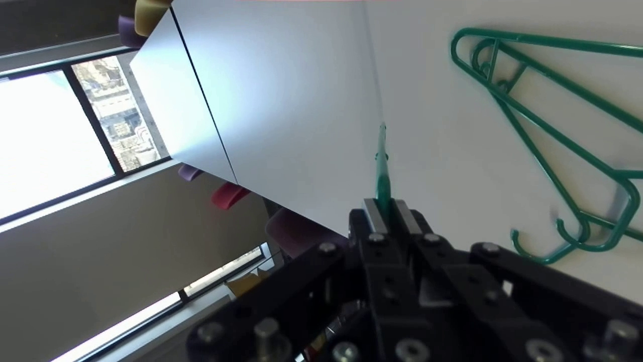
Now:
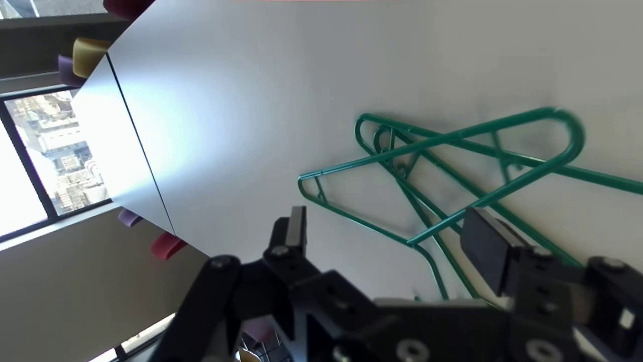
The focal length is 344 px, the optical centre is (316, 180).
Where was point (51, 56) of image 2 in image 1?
[111, 18]
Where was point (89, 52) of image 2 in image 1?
[151, 8]
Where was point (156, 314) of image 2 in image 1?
[213, 265]
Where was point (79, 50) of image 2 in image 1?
[141, 7]
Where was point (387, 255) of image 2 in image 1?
[474, 179]
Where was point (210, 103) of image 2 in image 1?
[283, 44]
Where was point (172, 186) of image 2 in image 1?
[236, 136]
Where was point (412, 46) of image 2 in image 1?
out of view
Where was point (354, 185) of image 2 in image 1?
[443, 110]
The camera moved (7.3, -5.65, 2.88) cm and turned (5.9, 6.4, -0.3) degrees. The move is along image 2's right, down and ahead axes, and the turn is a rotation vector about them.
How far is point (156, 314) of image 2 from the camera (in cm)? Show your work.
Match in image 1: (213, 265)
Lens distortion: small
With the camera's turn undone = (213, 265) rotated by (-5.9, -6.4, 0.3) degrees = (165, 308)
Parallax in x = 165 - 156 = 9 px, too small to triangulate
Depth ≈ 327.1 cm
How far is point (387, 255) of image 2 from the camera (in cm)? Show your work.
Match in image 1: (474, 179)
Lens distortion: small
With the camera's turn undone = (474, 179) rotated by (-5.9, -6.4, 0.3) degrees = (430, 215)
Parallax in x = 430 - 387 = 43 px
Pixels from centre = 430 - 316 = 114 px
Depth = (focal length · move right - pixels from centre · move ahead) / parallax = (344 · 7.3 - 114 · 2.88) / 43 = (2511.2 - 328.32) / 43 = 2182.88 / 43 = 50.8 cm
